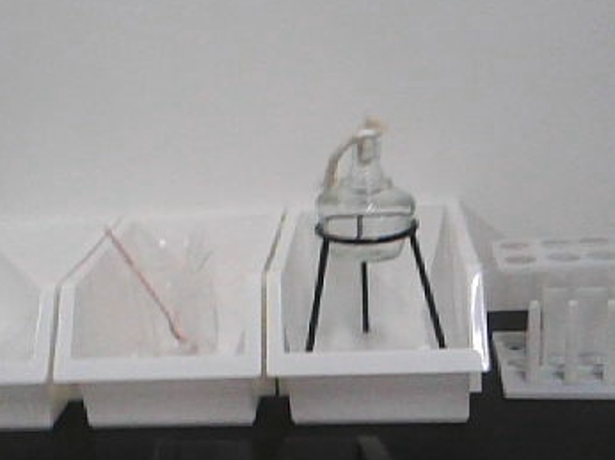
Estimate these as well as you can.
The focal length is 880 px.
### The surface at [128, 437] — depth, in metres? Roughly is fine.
0.65 metres

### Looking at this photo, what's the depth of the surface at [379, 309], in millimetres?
793 millimetres

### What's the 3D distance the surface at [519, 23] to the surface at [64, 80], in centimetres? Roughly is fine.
40 centimetres

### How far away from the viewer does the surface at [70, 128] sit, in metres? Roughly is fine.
0.81 metres

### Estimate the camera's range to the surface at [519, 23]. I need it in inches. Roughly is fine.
30 inches

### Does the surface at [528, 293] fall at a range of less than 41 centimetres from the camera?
No

